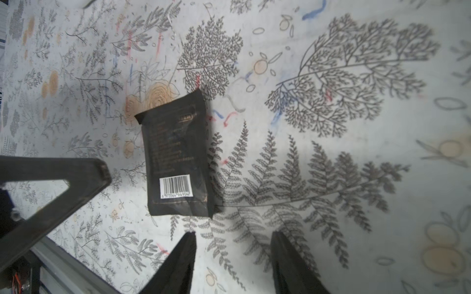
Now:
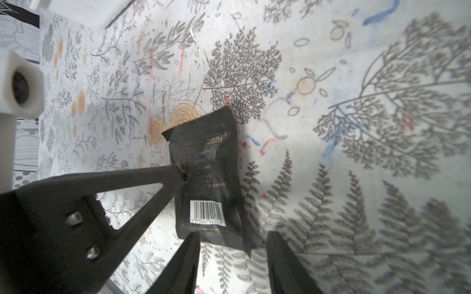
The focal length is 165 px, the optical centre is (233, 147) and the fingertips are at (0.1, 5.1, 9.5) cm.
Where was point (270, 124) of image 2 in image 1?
[232, 99]
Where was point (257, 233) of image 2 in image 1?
[219, 194]
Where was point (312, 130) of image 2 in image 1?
[264, 103]
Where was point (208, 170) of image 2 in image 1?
[179, 146]
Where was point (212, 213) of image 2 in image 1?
[181, 186]
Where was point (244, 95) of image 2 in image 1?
[212, 75]
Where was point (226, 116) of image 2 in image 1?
[196, 97]
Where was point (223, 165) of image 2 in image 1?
[192, 141]
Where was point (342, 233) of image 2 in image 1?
[282, 186]
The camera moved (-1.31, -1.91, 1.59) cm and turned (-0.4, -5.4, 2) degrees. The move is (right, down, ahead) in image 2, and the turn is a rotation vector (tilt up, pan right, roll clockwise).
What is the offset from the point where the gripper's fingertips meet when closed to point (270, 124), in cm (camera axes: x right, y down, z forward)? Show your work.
Same point in image 1: (232, 99)
Lens distortion: small, but non-square pixels can throw off triangulation
Depth by eye ≈ 9.9 cm
Right of the camera = (x − centre x) × depth ÷ focal length = (270 − 233) × 9.9 ÷ 165 = 2.2 cm
Down from the camera = (y − centre y) × depth ÷ focal length = (124 − 147) × 9.9 ÷ 165 = -1.4 cm
From the fingertips = (right, down, depth) − fingertips = (2.2, -1.4, 9.9) − (0.1, 5.1, 9.5) = (2.1, -6.5, 0.4) cm
Between the fingers? no
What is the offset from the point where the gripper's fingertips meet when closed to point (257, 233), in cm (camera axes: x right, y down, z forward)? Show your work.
Same point in image 1: (219, 194)
Lens distortion: small
Without the rotation = (219, 194) rotated by (0.4, 5.4, -2) degrees = (236, 193)
Shift in y = 193 − 233 = -40 px
Pixels from centre = 193 − 147 = 46 px
Depth = (focal length × move down − pixels from centre × move ahead) ÷ shift = (165 × (-1.91) − 46 × 1.59) ÷ (-40) = (-315.15 − 73.14) ÷ (-40) = -388.29 ÷ (-40) = 9.7 cm
Right of the camera ≈ 1.4 cm
Down from the camera ≈ 4.7 cm
From the fingertips = (right, down, depth) − fingertips = (1.4, 4.7, 9.7) − (0.1, 5.1, 9.5) = (1.3, -0.4, 0.2) cm
Between the fingers? yes
